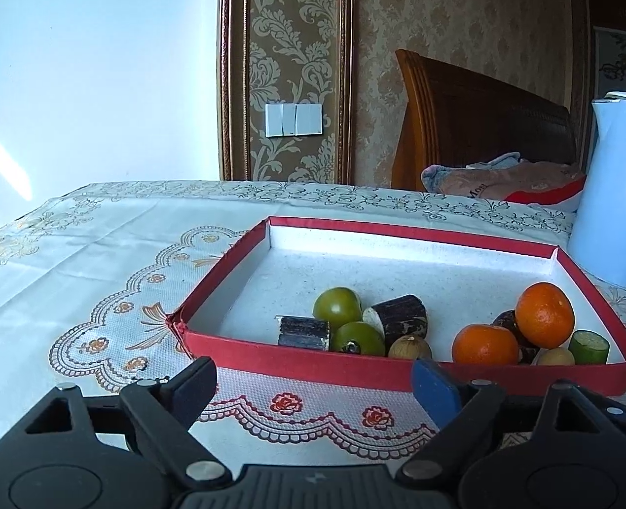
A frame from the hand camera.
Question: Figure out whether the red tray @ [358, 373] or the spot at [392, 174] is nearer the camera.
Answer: the red tray @ [358, 373]

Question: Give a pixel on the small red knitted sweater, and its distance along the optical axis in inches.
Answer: This image doesn't seem to have a small red knitted sweater in it.

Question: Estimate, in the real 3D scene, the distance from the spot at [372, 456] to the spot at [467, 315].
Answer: approximately 6.2 in

